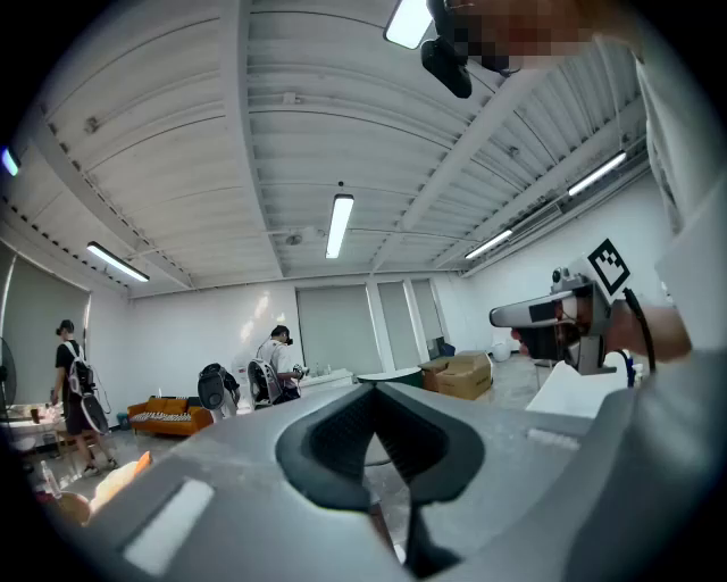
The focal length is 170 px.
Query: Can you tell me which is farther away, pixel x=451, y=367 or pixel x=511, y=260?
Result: pixel x=511, y=260
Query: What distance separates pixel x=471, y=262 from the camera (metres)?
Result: 4.33 m
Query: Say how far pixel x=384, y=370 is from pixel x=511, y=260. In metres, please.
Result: 3.81 m
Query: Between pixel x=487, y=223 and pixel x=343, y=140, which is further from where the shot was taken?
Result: pixel x=487, y=223
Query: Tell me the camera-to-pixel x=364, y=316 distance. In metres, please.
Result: 3.50 m
